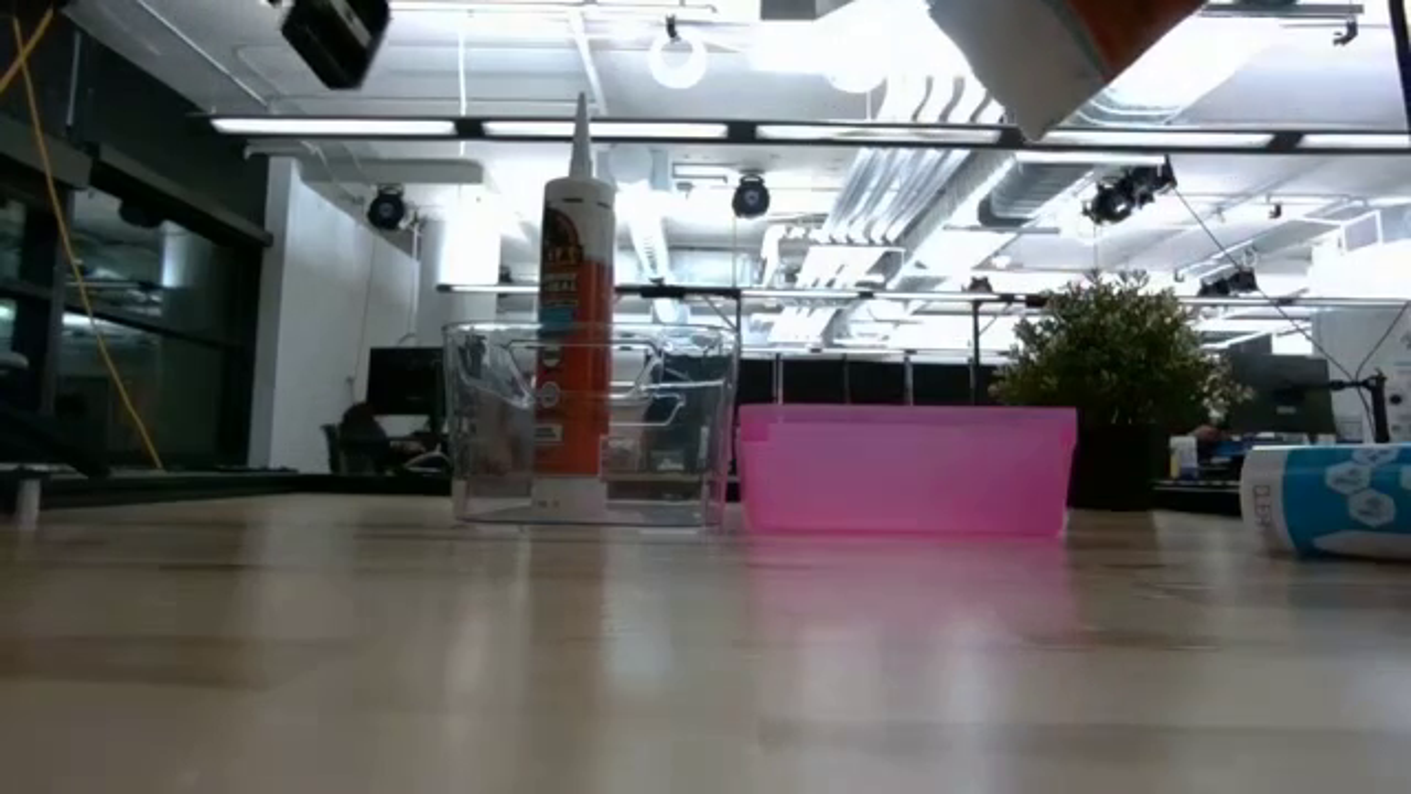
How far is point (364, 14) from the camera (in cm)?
35.5
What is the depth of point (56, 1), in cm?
35.8
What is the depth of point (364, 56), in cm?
34.3
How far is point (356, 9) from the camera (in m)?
0.343
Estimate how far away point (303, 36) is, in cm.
31.7
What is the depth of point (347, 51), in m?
0.347
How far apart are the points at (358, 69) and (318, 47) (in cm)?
2.0
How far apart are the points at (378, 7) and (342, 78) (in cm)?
4.7
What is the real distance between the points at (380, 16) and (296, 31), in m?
0.049
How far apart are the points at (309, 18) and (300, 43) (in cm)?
1.9
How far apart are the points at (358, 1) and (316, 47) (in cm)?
5.5
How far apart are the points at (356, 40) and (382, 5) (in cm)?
2.6
